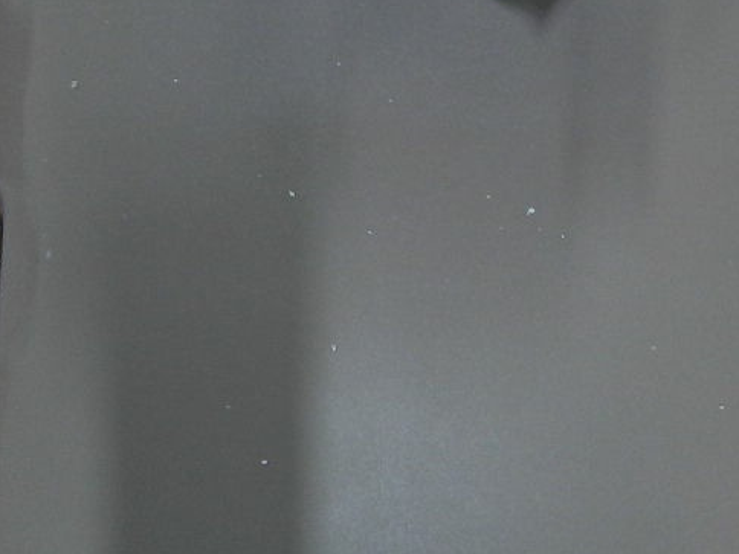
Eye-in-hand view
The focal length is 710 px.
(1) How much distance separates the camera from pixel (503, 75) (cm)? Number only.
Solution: 29.4
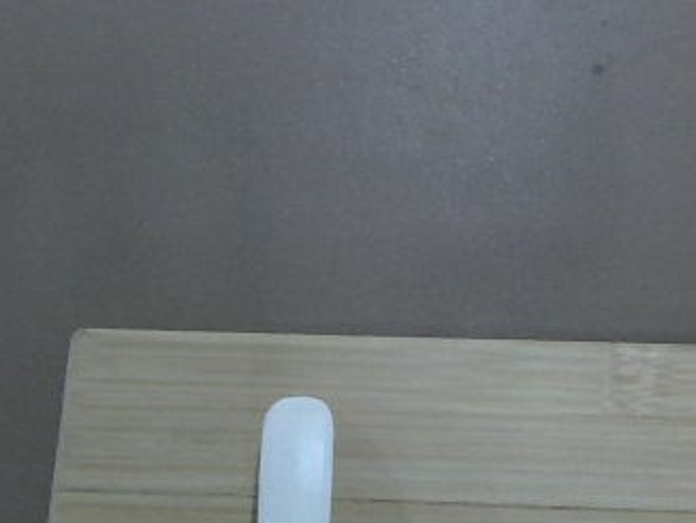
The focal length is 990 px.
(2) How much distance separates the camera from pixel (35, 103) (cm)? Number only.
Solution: 28.9
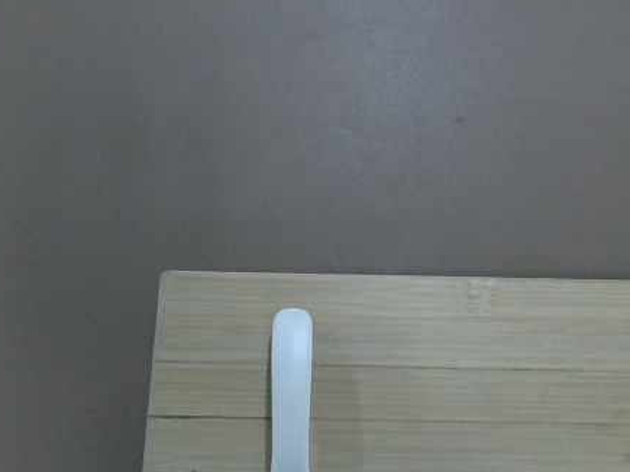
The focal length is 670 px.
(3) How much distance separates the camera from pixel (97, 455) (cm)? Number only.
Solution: 29.0
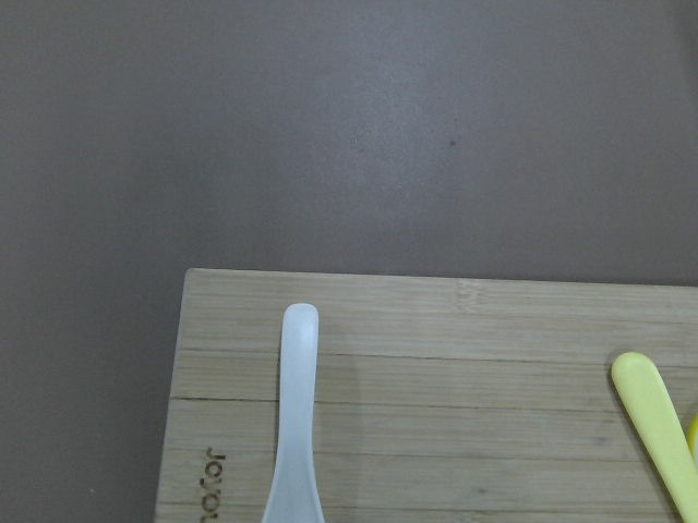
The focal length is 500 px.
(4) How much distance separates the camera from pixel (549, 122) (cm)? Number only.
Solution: 30.8
